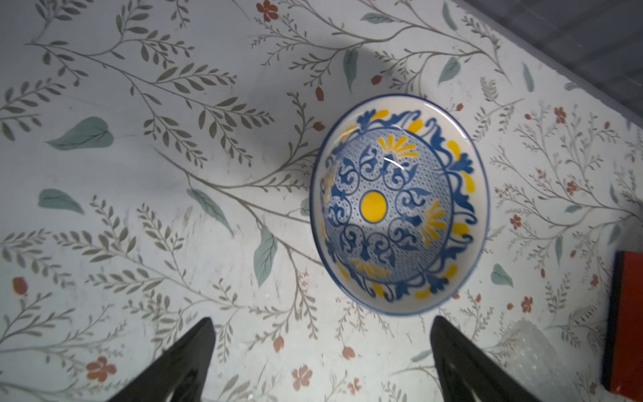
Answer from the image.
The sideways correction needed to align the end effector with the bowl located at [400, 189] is 65 mm right.
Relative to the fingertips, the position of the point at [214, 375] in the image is lower.
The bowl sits 184 mm from the camera.
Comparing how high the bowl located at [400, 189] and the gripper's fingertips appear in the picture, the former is higher.
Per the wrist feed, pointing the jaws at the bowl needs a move up.
